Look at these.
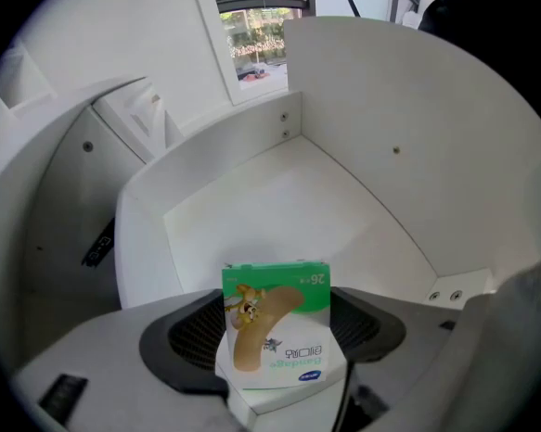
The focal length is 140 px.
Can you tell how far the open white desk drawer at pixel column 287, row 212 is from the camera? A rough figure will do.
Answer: About 7 inches.
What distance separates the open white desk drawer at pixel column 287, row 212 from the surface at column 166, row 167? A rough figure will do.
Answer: About 7 inches.
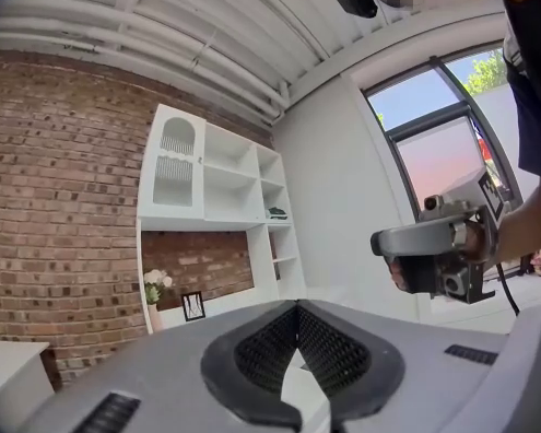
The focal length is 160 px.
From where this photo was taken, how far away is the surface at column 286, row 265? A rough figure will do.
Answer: About 52 inches.
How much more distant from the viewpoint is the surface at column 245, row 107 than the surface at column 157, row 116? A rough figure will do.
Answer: About 33 inches.
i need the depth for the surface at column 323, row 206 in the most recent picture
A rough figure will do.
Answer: About 57 inches.
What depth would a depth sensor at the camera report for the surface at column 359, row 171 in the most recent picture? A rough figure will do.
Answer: About 48 inches.
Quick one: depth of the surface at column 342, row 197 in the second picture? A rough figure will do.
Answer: About 52 inches.
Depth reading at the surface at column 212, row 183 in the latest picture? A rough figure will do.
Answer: About 46 inches.
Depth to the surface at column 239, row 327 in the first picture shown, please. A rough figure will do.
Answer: About 3 inches.
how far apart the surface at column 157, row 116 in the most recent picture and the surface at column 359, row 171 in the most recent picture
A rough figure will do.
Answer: About 58 inches.
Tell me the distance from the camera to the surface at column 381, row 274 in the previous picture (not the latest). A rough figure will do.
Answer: About 5 inches.
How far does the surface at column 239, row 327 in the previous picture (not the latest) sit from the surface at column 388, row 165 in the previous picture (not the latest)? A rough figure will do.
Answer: About 8 inches.
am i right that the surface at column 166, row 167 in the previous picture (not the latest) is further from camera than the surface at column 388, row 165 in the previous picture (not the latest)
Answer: Yes.
